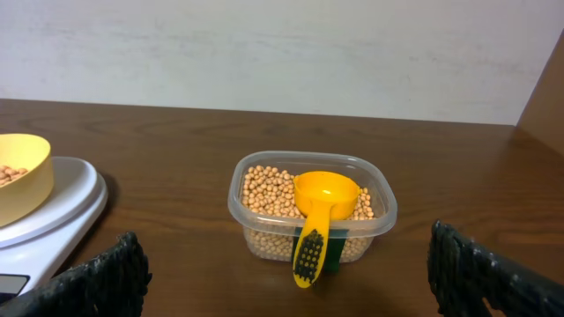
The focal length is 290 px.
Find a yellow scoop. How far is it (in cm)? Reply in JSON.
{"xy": [326, 190], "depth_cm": 30.3}
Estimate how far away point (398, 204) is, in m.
0.39
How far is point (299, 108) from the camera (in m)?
0.61
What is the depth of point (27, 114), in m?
0.54
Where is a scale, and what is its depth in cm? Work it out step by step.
Position in the image: (40, 239)
Edges: (23, 218), (70, 252)
Size in the image = sqrt((70 - 23)**2 + (252 - 218)**2) = 58 px
Actual size ~ 5.4 cm
Distance = focal length * actual size / size in the image = 290 * 5.4 / 58 = 27.0 cm
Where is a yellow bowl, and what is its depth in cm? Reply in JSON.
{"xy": [24, 148], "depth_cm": 30.7}
